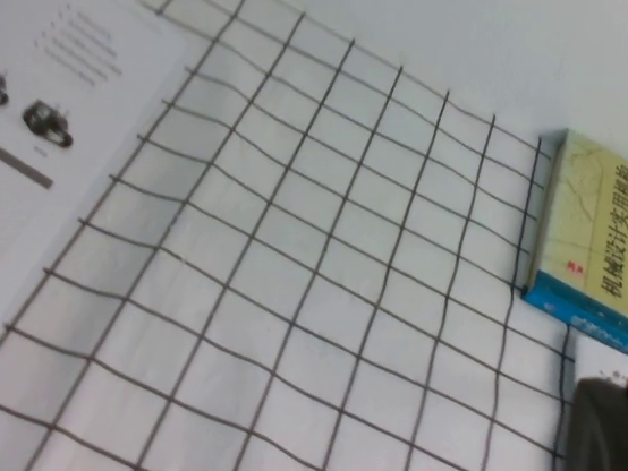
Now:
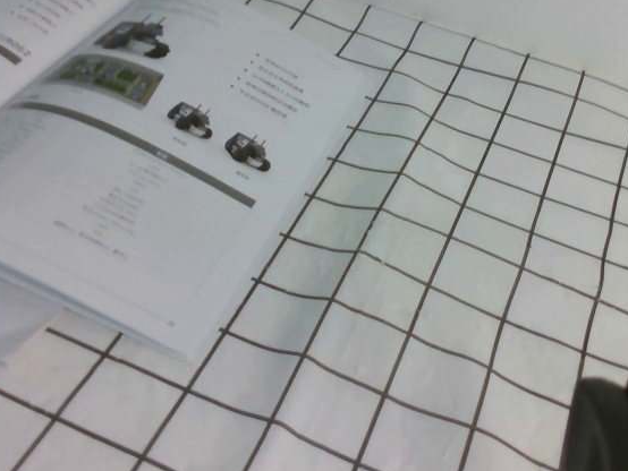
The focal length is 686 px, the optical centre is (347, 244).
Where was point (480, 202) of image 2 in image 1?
[286, 199]
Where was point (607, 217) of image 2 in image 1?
[398, 224]
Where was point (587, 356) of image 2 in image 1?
[362, 360]
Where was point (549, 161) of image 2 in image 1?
[356, 161]
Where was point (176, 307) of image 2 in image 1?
out of view
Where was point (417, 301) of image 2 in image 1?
[213, 303]
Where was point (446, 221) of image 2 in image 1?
[250, 219]
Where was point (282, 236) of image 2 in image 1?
[81, 222]
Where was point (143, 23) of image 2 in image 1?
out of view
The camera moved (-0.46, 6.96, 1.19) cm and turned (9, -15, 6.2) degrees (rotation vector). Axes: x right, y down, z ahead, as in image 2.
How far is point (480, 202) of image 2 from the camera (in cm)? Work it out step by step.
Same point in image 1: (286, 199)
Lens distortion: small
Corrected for the turn = (286, 199) rotated by (-9, 15, -6.2) degrees = (468, 305)
Disparity in y = 305 - 202 = 103 px
Pixels from centre = 305 - 244 = 61 px
Depth = (focal length × move down - pixels from centre × move ahead) / disparity = (686 × 6.96 - 61 × 1.19) / 103 = (4774.56 - 72.59) / 103 = 4701.97 / 103 = 45.7 cm
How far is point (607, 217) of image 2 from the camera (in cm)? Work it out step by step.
Same point in image 1: (398, 224)
Lens distortion: small
Corrected for the turn = (398, 224) rotated by (-9, 15, -6.2) degrees = (591, 319)
Disparity in y = 319 - 217 = 102 px
Pixels from centre = 319 - 244 = 75 px
Depth = (focal length × move down - pixels from centre × move ahead) / disparity = (686 × 6.96 - 75 × 1.19) / 102 = (4774.56 - 89.25) / 102 = 4685.31 / 102 = 45.9 cm
